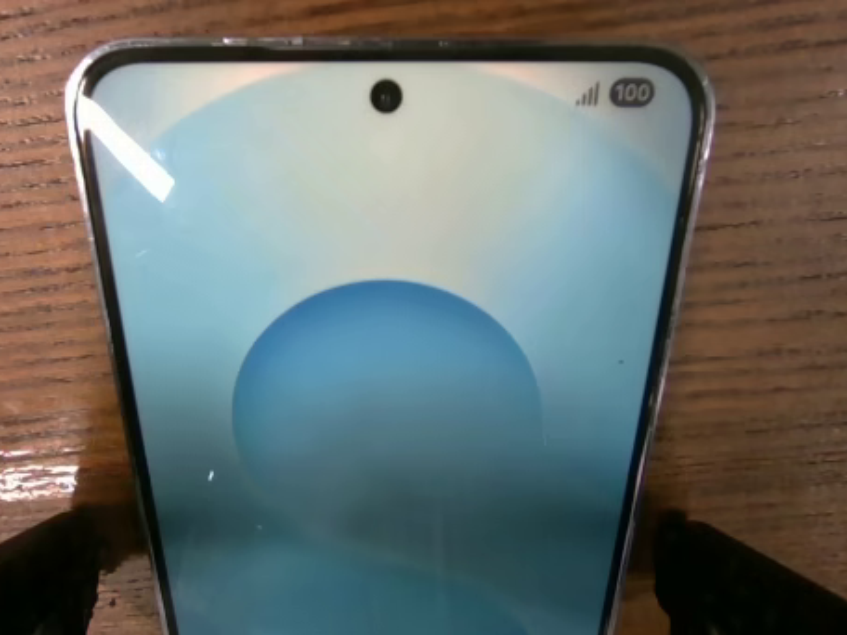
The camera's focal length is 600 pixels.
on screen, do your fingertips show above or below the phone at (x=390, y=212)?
In the frame, the fingertips are below the phone at (x=390, y=212).
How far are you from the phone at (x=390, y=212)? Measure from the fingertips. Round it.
The distance from the fingertips to the phone is 2 inches.
